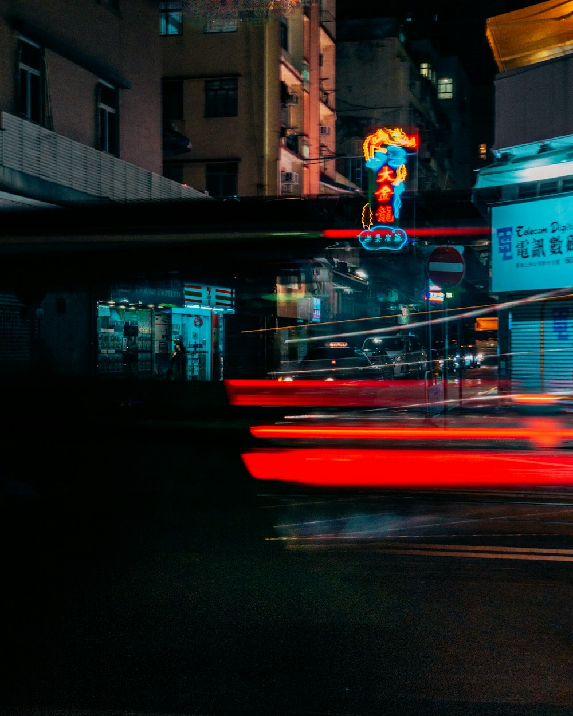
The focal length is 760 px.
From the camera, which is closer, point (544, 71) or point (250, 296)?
point (250, 296)

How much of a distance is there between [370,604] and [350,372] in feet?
31.9

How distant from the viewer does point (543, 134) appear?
18.3m

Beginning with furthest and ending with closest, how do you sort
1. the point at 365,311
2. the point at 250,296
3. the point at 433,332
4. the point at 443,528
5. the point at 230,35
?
the point at 230,35, the point at 433,332, the point at 365,311, the point at 250,296, the point at 443,528

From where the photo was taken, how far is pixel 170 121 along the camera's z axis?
30406mm

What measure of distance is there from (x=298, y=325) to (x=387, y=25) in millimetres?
40490

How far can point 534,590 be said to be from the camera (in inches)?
205

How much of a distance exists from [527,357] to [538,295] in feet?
5.08

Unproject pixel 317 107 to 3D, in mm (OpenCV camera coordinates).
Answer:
(1509, -12089, 36500)

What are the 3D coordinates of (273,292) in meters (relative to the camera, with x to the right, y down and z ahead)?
(-0.15, -0.74, 8.48)

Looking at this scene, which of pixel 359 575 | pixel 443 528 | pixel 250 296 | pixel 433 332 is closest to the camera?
pixel 359 575

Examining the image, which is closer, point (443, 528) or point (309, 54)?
point (443, 528)

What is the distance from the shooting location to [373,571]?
18.9 feet

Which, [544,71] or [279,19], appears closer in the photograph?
[544,71]

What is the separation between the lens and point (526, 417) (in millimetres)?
13172

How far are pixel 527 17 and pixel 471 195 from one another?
596 centimetres

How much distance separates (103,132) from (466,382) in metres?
12.3

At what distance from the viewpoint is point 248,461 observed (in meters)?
11.1

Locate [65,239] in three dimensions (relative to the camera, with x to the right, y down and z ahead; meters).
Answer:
(-2.45, -1.31, 8.35)

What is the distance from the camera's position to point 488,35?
20.4 meters

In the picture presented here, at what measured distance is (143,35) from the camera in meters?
21.8

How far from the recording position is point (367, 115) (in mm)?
44844

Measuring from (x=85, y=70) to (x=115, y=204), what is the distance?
12.4 m
